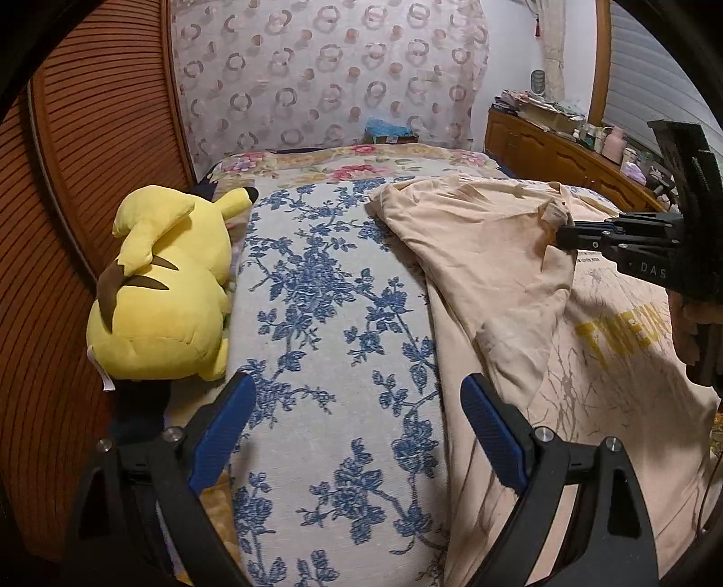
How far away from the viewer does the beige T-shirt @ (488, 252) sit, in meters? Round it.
0.23

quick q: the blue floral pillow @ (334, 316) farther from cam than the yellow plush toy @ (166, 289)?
No.

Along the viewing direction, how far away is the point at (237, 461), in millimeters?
119

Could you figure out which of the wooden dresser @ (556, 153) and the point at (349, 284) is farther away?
wooden dresser @ (556, 153)

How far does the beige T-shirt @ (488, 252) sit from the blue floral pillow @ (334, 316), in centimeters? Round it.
15

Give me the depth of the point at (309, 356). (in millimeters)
166

